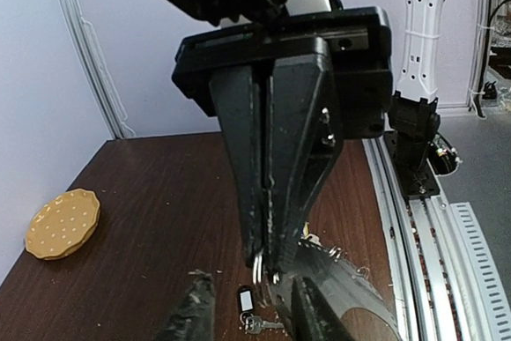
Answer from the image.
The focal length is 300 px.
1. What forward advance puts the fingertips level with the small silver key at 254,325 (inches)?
~5.2 in
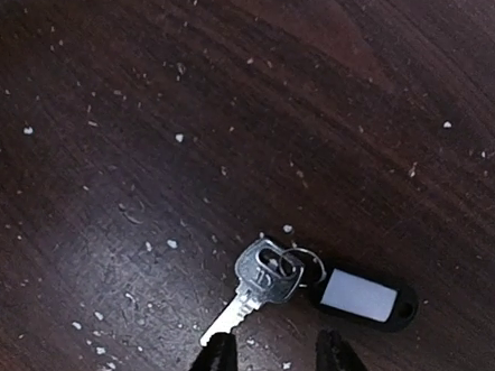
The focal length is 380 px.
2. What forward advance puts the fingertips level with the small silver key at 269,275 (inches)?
~1.8 in
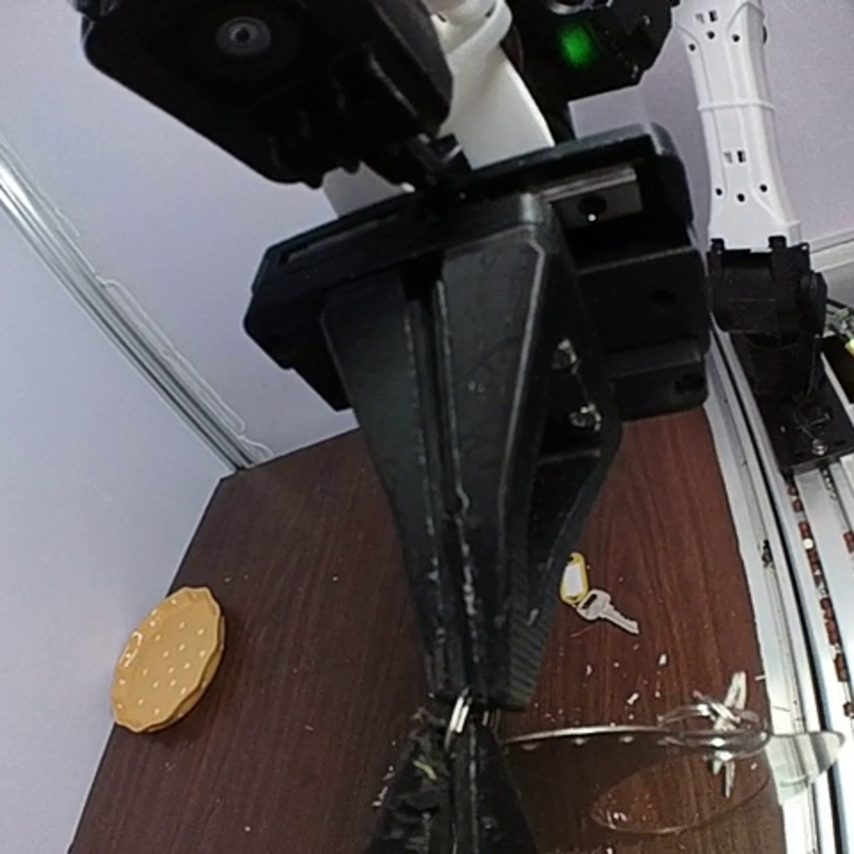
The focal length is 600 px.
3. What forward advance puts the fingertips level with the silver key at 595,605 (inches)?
~10.7 in
